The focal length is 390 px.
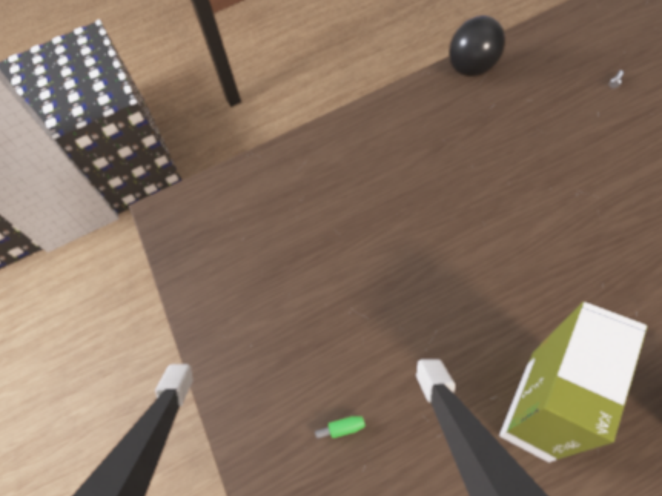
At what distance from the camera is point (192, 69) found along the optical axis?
1.85 m

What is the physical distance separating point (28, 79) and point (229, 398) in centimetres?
152.4

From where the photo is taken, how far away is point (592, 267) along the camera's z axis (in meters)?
0.33

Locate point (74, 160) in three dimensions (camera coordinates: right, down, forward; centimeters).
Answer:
(-78.1, -26.0, 116.5)

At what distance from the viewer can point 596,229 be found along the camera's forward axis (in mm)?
354

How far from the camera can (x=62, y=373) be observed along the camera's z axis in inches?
40.43

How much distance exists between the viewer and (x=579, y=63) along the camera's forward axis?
0.48 metres

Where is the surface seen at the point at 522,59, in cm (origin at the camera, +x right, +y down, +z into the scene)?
(21.5, -21.1, 49.8)

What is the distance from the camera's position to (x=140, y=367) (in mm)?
1019

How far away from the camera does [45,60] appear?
4.434 feet

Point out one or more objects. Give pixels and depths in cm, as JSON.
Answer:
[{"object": "ball", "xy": [476, 46], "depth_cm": 44.7}, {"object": "plug", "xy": [341, 427], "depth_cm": 26.5}, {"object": "box", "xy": [576, 384], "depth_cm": 20.4}]

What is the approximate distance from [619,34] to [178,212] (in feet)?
1.75

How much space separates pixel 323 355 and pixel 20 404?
1.15 metres

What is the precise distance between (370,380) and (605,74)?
0.42 metres

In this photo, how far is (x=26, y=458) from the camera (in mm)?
898
